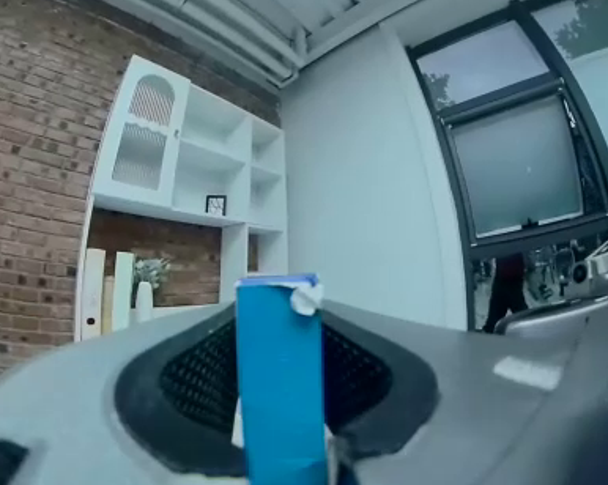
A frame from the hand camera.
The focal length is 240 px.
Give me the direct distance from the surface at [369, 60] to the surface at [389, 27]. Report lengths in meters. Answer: around 0.31 m
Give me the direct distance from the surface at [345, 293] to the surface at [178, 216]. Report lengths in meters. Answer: around 1.03 m
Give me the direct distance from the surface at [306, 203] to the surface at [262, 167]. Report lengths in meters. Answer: around 0.49 m
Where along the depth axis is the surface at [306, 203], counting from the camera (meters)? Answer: around 1.67 m
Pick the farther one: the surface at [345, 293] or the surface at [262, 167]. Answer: the surface at [345, 293]
